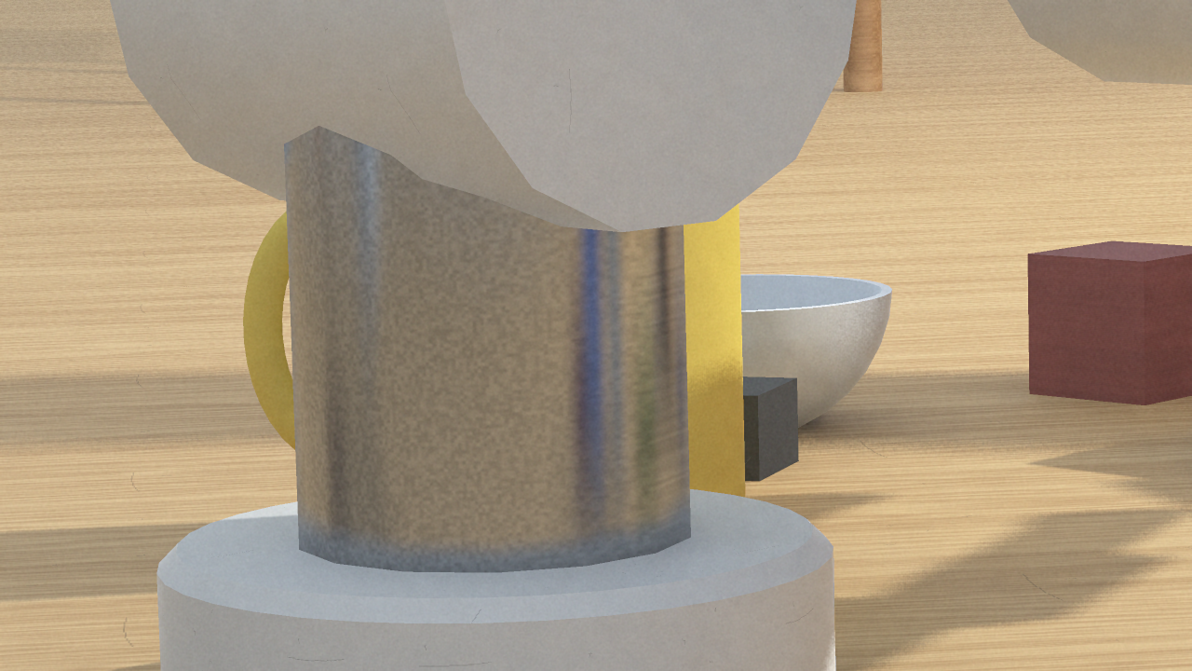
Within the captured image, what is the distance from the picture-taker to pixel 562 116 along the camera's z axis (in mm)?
695

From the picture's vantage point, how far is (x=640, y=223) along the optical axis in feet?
2.325

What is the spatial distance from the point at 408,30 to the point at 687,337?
245mm

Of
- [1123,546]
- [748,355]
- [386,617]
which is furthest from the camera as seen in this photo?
[748,355]

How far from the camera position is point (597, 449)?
2.391 ft

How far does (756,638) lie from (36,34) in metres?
3.347

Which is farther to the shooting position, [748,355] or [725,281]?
[748,355]

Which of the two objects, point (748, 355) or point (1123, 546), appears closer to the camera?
point (1123, 546)

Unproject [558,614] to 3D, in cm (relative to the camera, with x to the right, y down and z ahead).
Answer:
(-0.7, 5.2, 69.9)

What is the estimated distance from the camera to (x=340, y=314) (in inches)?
28.77

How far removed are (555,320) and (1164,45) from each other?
0.421ft

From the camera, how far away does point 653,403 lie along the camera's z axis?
2.420 feet

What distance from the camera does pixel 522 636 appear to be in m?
0.698

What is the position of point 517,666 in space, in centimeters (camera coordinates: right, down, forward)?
(-1.5, 6.2, 69.9)

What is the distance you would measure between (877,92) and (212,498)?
168.1cm

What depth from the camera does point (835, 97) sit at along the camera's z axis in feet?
8.631

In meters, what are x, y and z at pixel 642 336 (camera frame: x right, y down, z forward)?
(0.009, 0.000, 0.734)

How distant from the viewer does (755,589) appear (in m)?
0.720

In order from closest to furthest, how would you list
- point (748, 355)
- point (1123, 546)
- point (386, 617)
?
1. point (386, 617)
2. point (1123, 546)
3. point (748, 355)

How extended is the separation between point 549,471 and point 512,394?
0.017 metres

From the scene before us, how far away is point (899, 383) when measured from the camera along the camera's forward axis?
1215mm

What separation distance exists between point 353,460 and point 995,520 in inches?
10.86
